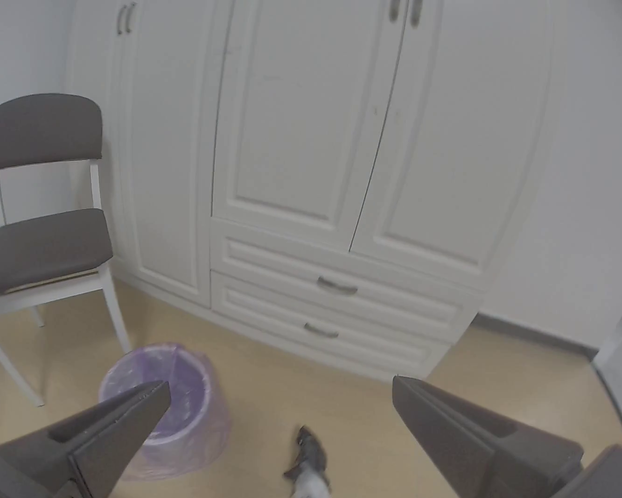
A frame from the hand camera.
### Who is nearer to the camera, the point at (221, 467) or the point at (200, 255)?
The point at (221, 467), it seems.

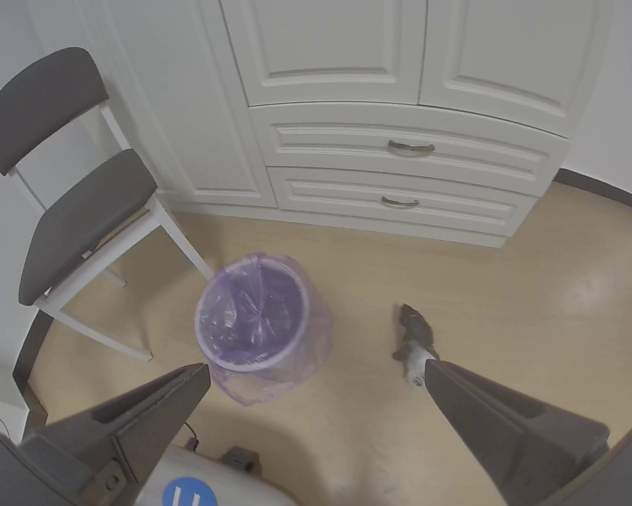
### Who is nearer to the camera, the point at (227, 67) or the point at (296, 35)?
The point at (296, 35), it seems.

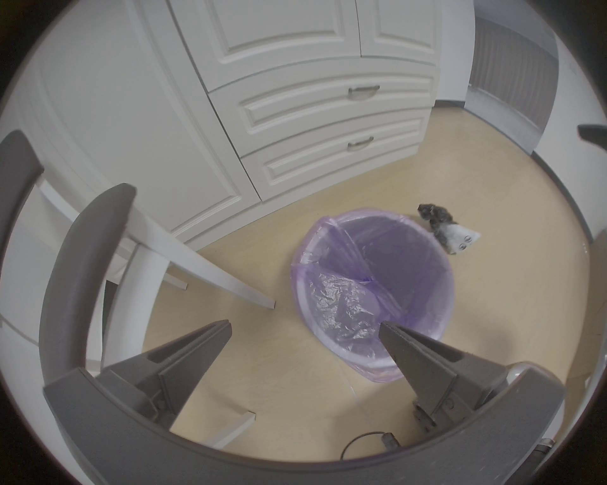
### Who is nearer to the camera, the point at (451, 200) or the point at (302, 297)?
The point at (302, 297), it seems.

